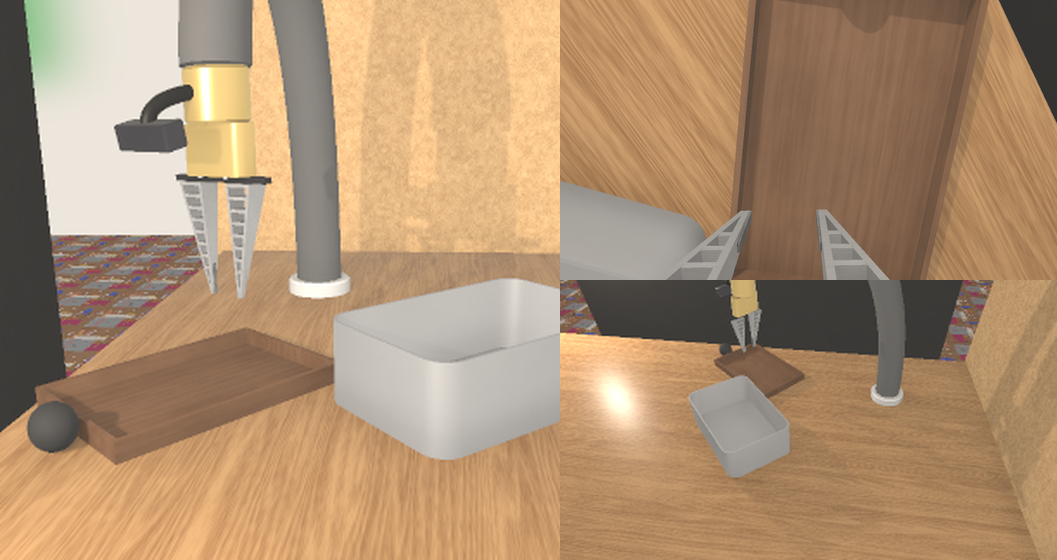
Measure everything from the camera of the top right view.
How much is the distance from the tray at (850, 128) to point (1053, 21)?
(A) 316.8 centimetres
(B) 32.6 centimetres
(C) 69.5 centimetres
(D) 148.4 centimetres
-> (C) 69.5 centimetres
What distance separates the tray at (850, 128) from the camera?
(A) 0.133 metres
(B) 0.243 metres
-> (B) 0.243 metres
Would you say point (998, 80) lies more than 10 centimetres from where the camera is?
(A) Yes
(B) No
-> (A) Yes
